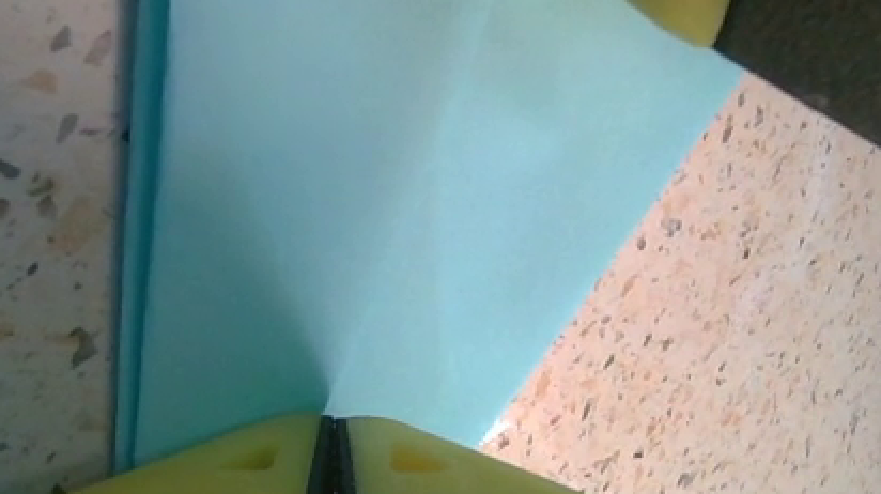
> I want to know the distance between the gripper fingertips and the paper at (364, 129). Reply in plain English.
The separation between the fingertips and the paper at (364, 129) measures 0.037 m.
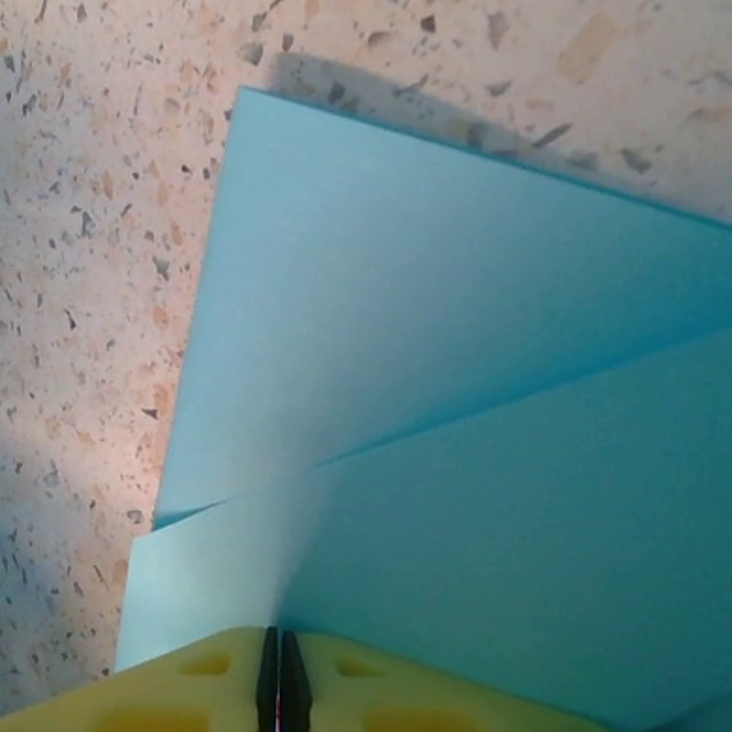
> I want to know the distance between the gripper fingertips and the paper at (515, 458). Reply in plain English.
The separation between the fingertips and the paper at (515, 458) measures 0.042 m.
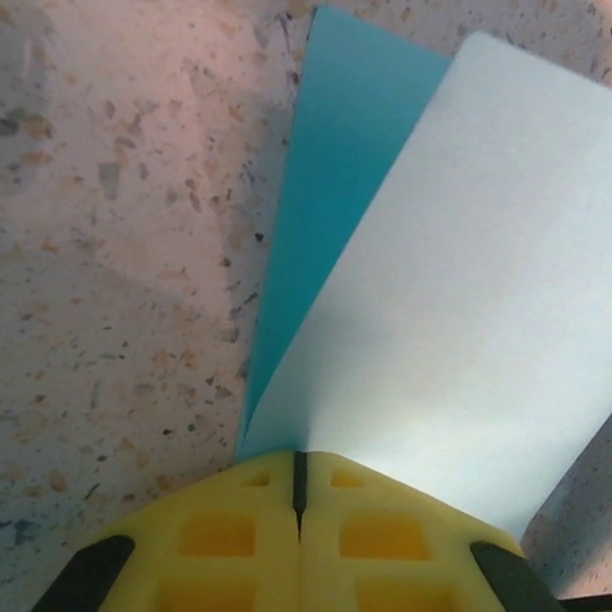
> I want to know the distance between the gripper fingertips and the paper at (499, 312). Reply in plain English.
The separation between the fingertips and the paper at (499, 312) measures 0.052 m.
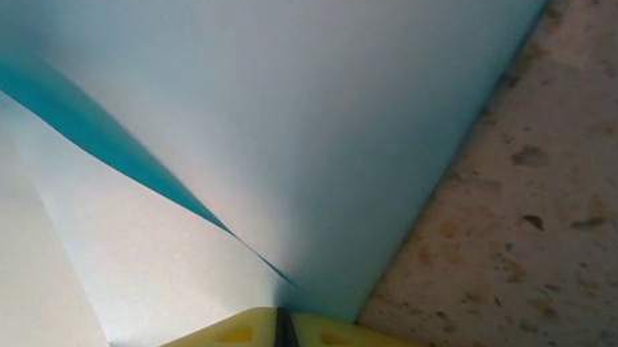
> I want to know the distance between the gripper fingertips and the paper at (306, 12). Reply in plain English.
The separation between the fingertips and the paper at (306, 12) measures 0.056 m.
